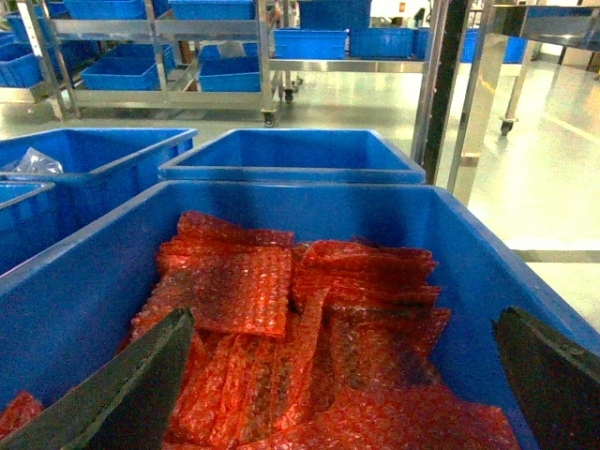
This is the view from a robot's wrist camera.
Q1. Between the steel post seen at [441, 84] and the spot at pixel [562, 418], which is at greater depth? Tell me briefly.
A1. The more distant is the steel post seen at [441, 84].

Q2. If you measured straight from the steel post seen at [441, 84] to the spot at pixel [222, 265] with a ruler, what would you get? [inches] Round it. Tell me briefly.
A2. It's about 21 inches.

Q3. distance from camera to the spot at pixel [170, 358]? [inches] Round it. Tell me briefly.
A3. The spot at pixel [170, 358] sits about 3 inches away.

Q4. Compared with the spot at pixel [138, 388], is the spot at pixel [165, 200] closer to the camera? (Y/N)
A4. N

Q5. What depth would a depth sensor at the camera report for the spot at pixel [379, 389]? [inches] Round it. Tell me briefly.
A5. It's about 11 inches away.

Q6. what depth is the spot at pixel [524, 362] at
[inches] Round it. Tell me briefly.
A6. 3 inches.

